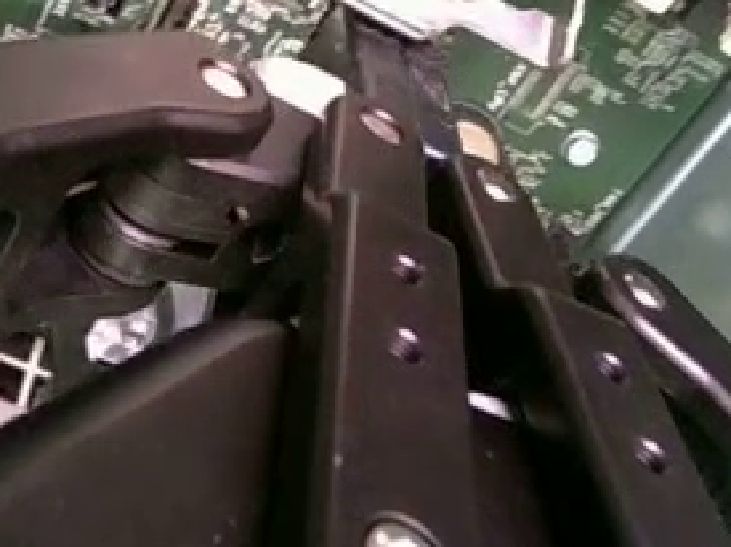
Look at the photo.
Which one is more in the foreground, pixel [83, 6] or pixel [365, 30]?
Pixel [365, 30]
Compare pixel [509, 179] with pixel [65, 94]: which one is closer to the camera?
Pixel [65, 94]
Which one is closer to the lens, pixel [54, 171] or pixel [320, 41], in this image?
Pixel [54, 171]
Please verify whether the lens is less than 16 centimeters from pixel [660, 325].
Yes
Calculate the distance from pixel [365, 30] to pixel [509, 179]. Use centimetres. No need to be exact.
Roughly 3 centimeters
